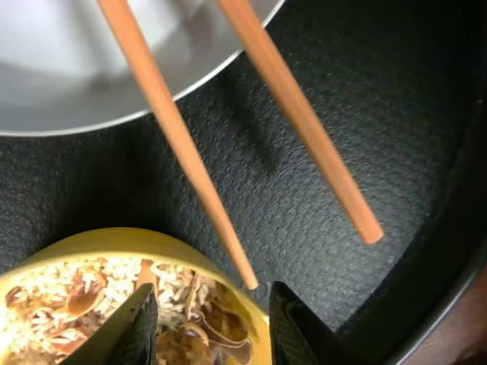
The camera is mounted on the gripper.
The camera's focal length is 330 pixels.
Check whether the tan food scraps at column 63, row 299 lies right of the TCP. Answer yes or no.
No

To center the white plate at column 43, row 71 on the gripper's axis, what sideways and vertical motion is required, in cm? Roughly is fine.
6 cm left and 6 cm up

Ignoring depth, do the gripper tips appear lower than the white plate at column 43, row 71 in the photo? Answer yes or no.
Yes

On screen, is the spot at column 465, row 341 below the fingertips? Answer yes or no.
Yes

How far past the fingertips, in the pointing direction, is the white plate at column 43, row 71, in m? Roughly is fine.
0.05 m

